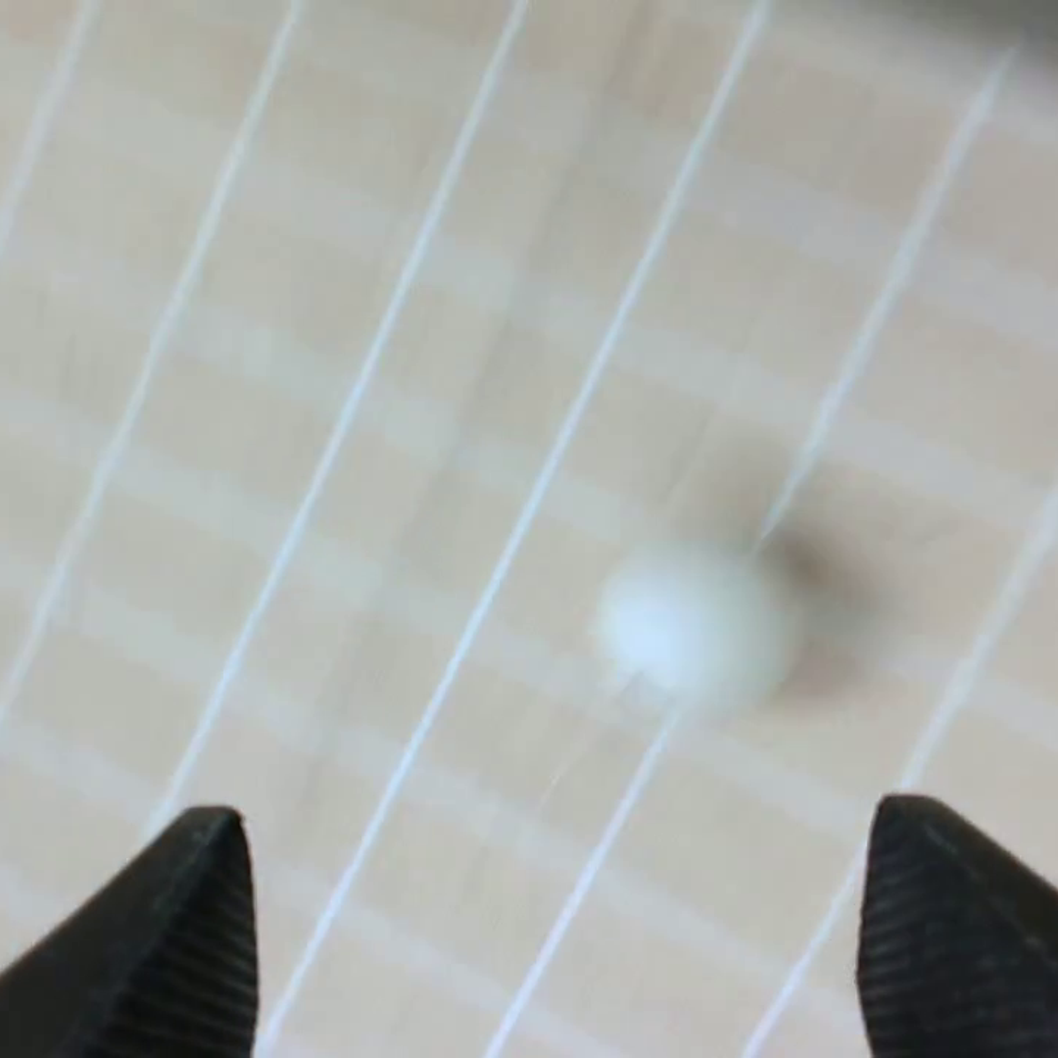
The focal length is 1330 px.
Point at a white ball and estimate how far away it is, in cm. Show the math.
Pixel: (697, 614)
Endpoints: (598, 613), (803, 641)
Size in the image = √((803 − 598)² + (641 − 613)²) = 207 px
Physical size ≈ 4.3 cm
Depth = focal length × physical size / size in the image = 1330 × 4.3 / 207 = 27.6 cm
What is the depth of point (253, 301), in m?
0.296
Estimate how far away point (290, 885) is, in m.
0.307
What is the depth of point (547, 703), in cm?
29.0
